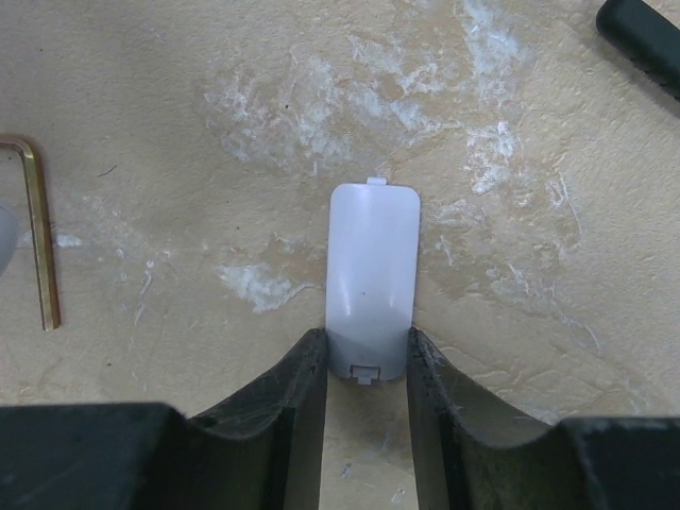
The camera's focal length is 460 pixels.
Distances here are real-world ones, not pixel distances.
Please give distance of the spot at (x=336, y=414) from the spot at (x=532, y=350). About 70 mm
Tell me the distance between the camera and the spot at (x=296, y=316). About 153 mm
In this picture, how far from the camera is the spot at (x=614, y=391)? About 150 mm
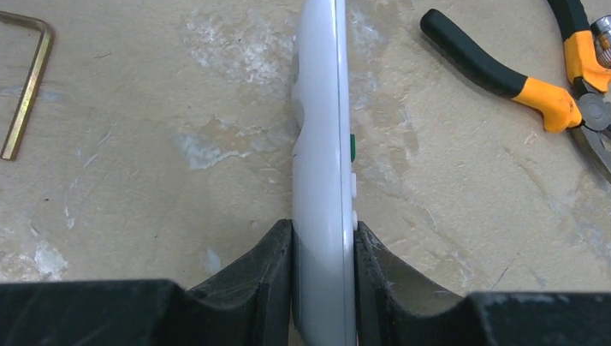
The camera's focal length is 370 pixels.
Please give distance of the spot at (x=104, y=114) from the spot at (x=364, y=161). About 115 mm
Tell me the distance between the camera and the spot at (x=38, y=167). About 154 mm
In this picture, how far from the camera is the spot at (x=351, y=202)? About 124 mm
